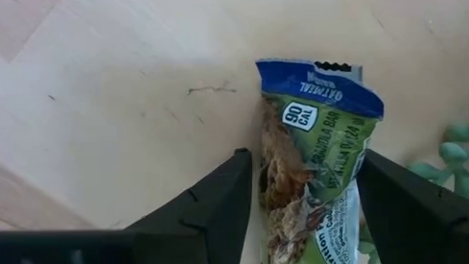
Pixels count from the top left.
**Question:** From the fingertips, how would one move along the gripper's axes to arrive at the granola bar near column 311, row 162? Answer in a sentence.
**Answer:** Reaching the granola bar near column 311, row 162 means the fingers travel 0.2 centimeters to the left, 1.1 centimeters up and 1.8 centimeters back.

